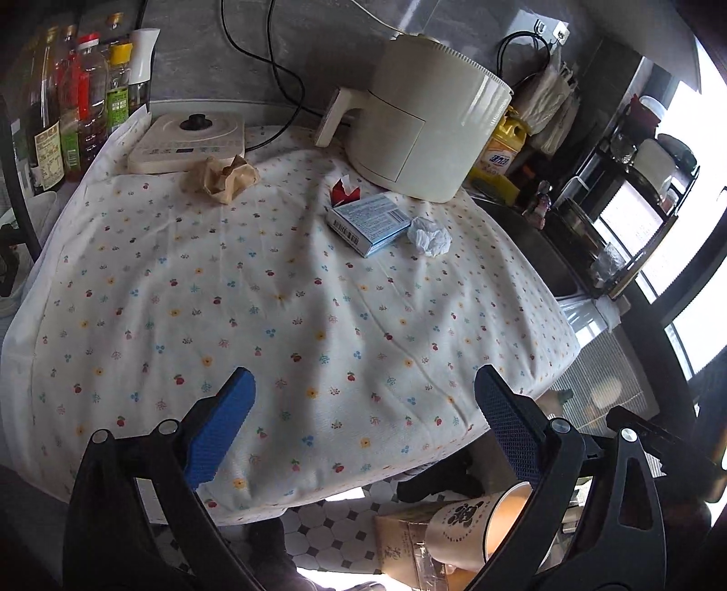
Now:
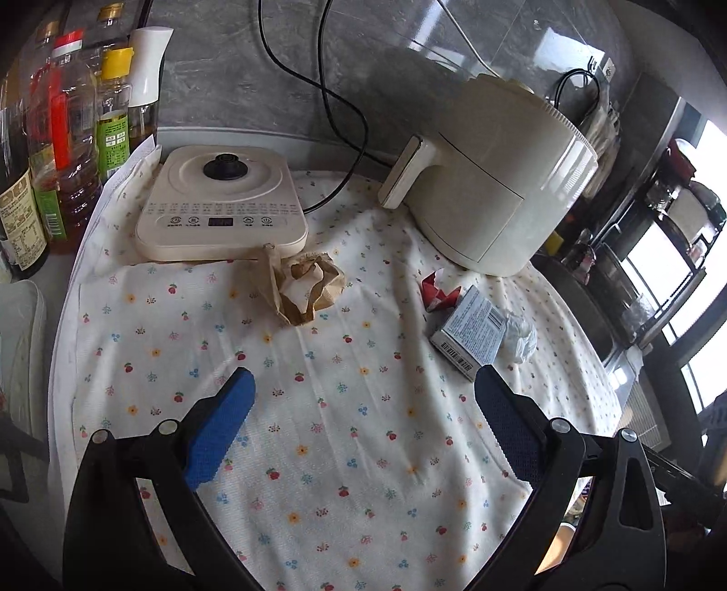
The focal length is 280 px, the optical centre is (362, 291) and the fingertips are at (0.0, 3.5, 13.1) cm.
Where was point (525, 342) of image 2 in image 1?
[429, 236]
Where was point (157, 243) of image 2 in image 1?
[141, 162]
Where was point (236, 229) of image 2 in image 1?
[194, 153]
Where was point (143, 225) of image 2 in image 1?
[133, 154]
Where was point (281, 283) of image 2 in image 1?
[217, 181]
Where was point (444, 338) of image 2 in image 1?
[334, 216]
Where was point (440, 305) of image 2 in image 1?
[343, 202]
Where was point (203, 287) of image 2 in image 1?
[165, 185]
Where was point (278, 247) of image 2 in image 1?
[219, 160]
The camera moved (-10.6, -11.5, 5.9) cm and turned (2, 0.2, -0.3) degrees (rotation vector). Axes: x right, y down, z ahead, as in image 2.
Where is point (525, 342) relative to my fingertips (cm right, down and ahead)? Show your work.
Match in image 1: (429, 236)
Lens distortion: too large to triangulate
Depth by eye ≈ 28.1 cm
Right of the camera ≈ 18.8 cm
Down from the camera ≈ 5.9 cm
Offset = (right, down, depth) - fingertips = (18.8, 5.9, 28.1) - (0.0, 3.5, 13.1) = (18.8, 2.4, 15.0) cm
Between the fingers? no
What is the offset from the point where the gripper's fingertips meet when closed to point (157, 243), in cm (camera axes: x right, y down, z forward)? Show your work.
Match in image 1: (141, 162)
Lens distortion: too large to triangulate
Depth by eye ≈ 18.5 cm
Right of the camera ≈ -17.1 cm
Down from the camera ≈ -4.0 cm
Offset = (right, down, depth) - fingertips = (-17.1, -4.0, 18.5) - (0.0, 3.5, 13.1) = (-17.1, -7.5, 5.4) cm
Between the fingers? no
